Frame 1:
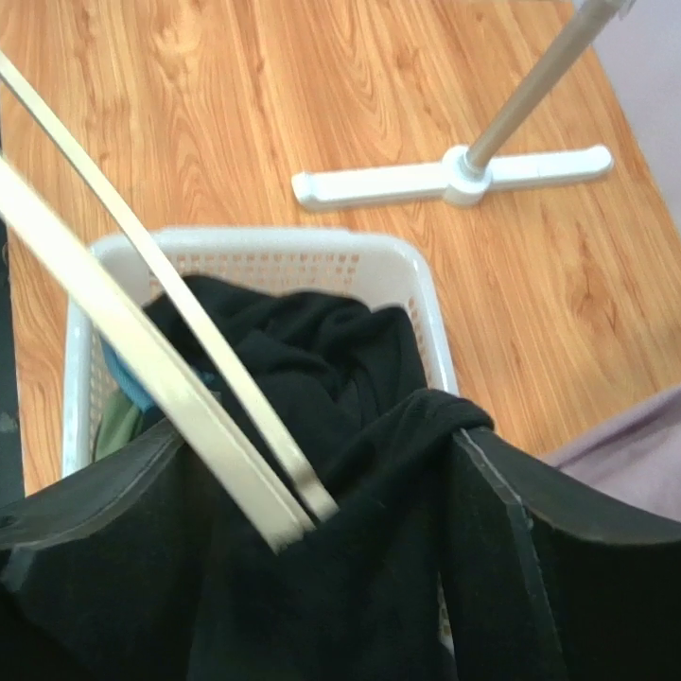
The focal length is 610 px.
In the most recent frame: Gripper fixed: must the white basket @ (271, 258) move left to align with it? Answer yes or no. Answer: No
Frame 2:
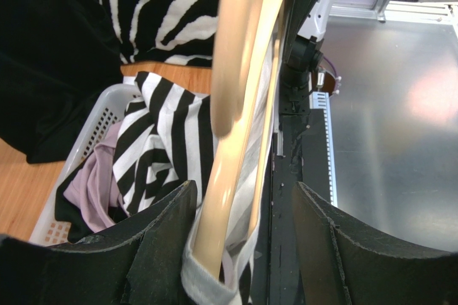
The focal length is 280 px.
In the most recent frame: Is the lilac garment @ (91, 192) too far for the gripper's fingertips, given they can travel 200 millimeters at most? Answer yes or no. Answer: Yes
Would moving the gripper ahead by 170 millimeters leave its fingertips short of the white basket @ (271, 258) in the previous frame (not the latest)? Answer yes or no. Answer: Yes
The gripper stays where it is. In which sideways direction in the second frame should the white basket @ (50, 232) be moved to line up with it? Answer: Right
